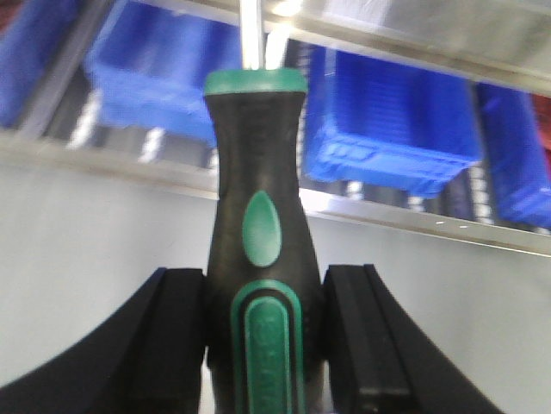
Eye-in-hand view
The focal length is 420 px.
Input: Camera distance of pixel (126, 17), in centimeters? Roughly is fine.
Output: 102 cm
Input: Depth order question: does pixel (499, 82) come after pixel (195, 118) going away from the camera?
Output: no
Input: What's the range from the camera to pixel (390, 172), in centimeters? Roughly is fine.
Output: 103 cm
